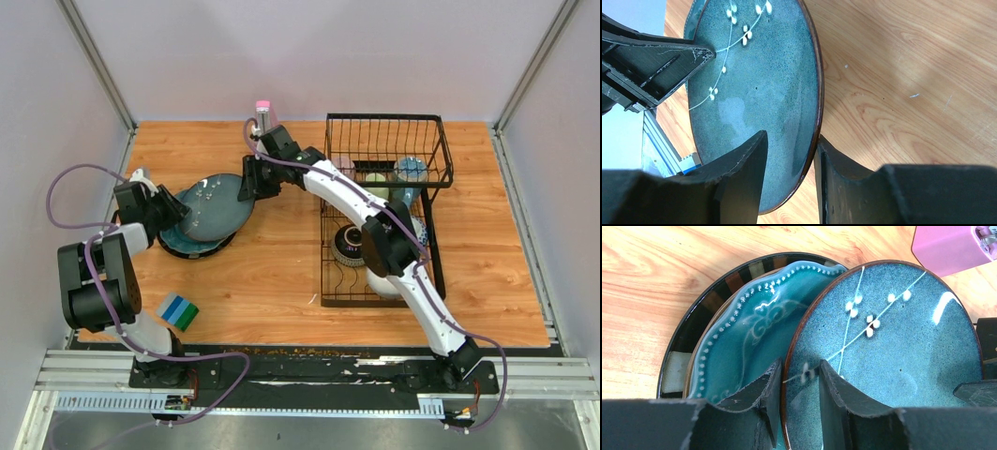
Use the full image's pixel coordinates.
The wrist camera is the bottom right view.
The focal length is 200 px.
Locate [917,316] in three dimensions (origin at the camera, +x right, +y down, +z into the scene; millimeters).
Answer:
(106, -21, 185)

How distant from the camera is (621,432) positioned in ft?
0.102

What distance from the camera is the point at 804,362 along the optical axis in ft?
0.452

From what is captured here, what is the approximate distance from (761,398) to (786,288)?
0.282 feet

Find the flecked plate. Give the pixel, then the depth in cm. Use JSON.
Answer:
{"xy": [890, 343], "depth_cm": 18.0}

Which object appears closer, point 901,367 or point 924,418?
point 924,418

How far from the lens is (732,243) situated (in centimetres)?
16.0

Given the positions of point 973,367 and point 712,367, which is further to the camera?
point 973,367

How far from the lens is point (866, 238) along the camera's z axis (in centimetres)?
23.4

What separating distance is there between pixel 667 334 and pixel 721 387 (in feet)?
0.194

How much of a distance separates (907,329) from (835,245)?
11.2cm

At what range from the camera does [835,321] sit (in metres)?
0.149

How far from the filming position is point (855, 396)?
8.2 centimetres

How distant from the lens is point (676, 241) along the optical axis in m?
0.141

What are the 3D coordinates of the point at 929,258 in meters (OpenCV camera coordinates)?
(0.177, -0.113, 0.279)

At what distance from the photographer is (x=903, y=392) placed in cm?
19.1

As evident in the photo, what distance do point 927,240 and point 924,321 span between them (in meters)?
0.144

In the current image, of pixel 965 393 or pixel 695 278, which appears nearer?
pixel 695 278
